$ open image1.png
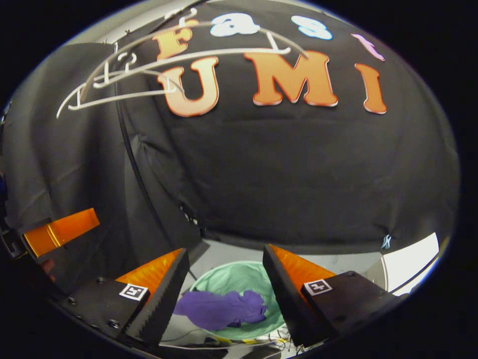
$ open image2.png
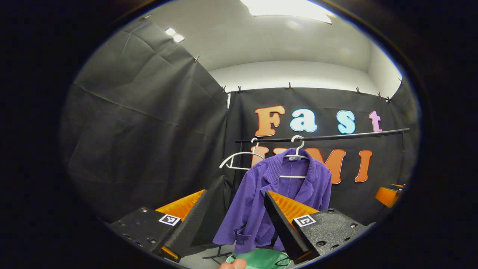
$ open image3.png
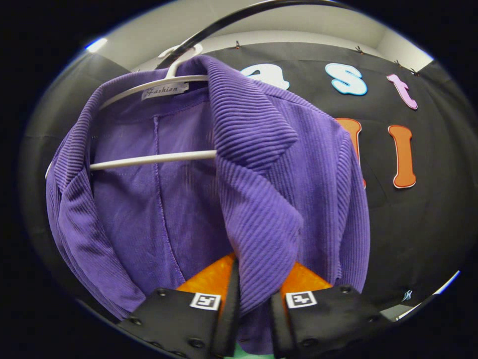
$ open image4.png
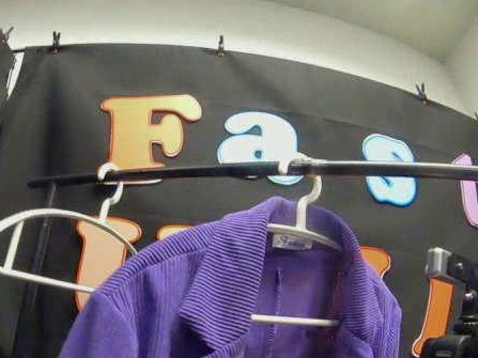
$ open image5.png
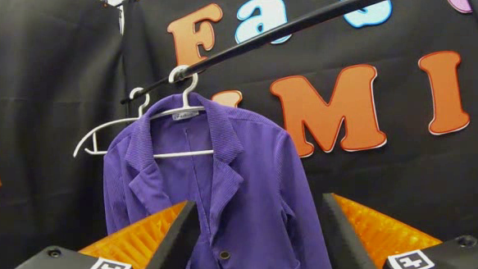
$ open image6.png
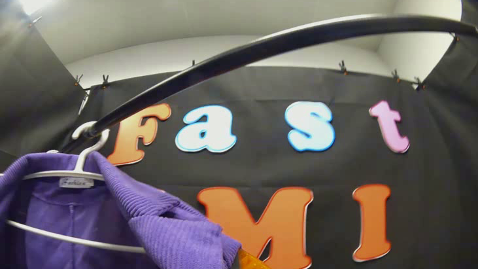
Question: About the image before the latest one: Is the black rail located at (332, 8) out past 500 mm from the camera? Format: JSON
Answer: {"estimate": false}

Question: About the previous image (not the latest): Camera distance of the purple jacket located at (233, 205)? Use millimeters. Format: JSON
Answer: {"estimate_mm": 511}

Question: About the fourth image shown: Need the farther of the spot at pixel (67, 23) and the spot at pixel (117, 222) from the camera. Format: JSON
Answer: {"estimate": "spot at pixel (67, 23)"}

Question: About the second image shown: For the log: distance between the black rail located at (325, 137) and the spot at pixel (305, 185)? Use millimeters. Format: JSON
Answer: {"estimate_mm": 224}

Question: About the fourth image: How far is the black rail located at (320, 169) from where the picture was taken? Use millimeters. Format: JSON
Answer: {"estimate_mm": 375}

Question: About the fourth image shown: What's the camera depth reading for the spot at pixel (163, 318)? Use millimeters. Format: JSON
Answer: {"estimate_mm": 230}

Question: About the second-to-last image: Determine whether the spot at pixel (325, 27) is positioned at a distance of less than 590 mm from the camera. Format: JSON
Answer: {"estimate": false}

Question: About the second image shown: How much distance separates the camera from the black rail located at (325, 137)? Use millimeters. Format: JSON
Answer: {"estimate_mm": 368}

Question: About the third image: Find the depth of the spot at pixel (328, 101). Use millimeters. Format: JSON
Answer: {"estimate_mm": 509}

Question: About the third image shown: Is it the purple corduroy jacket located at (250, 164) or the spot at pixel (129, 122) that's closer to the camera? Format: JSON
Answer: {"estimate": "purple corduroy jacket located at (250, 164)"}

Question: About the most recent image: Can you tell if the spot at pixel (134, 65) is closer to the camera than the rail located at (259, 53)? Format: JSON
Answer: {"estimate": false}

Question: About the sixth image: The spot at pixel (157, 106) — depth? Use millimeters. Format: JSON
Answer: {"estimate_mm": 960}

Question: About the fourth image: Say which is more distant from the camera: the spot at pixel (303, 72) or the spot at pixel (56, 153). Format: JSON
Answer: {"estimate": "spot at pixel (303, 72)"}

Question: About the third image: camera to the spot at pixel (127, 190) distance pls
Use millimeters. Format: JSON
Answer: {"estimate_mm": 137}

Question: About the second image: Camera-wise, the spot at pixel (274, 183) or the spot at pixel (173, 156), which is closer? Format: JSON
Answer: {"estimate": "spot at pixel (274, 183)"}

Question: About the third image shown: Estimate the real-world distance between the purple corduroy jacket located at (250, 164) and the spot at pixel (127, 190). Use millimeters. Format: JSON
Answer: {"estimate_mm": 132}

